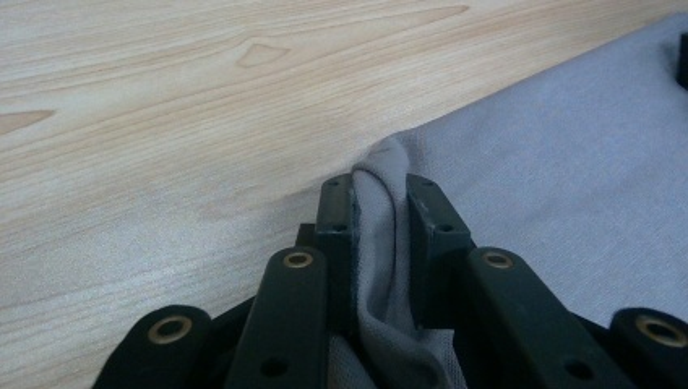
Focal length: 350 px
1. Distance of pixel 380,164 from the lens? Spell it out.
ten centimetres
2. Distance of pixel 547,28 from the lens? Spell it out.
seventeen centimetres
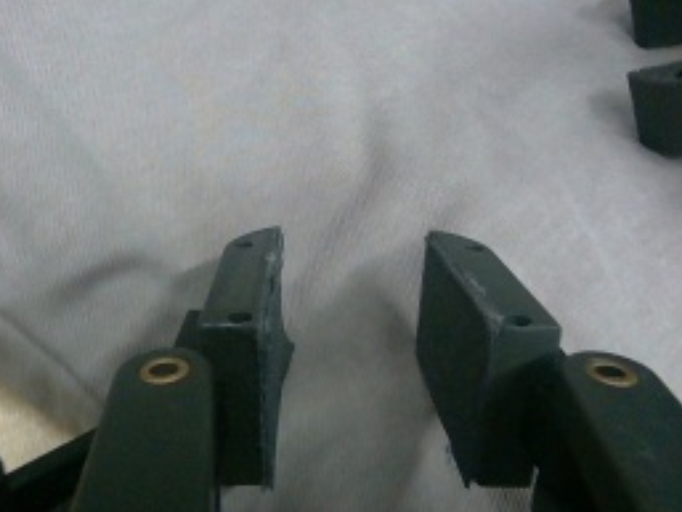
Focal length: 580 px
3. Distance of pixel 441,30 from the lens? Spell it out.
seventeen centimetres
4. Distance of pixel 147,14 from the lens? Spell it out.
fourteen centimetres
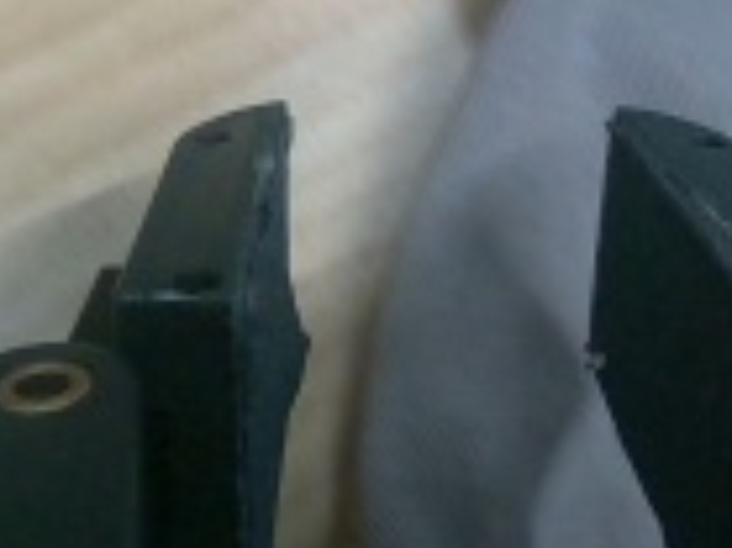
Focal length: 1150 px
5. Distance of pixel 408,229 from the lens? Spell it out.
twelve centimetres
6. Distance of pixel 402,171 from the lens? Spell it out.
twelve centimetres
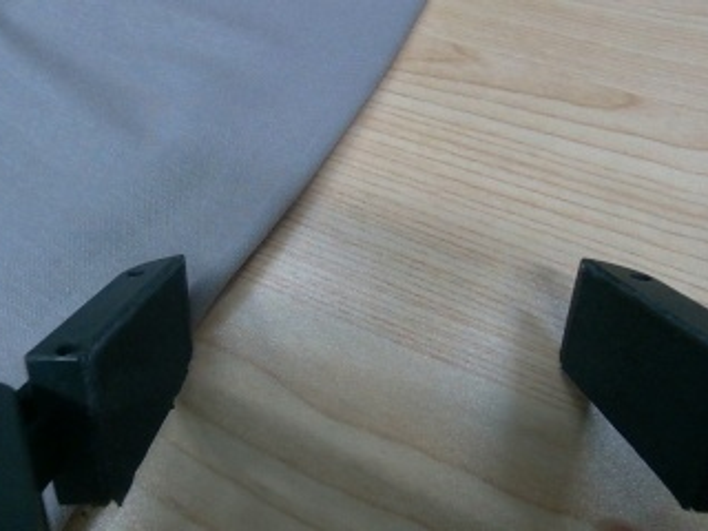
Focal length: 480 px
7. Distance of pixel 284,417 from the lens? Spell it out.
ten centimetres
8. Distance of pixel 613,472 from the lens? Spell it out.
ten centimetres
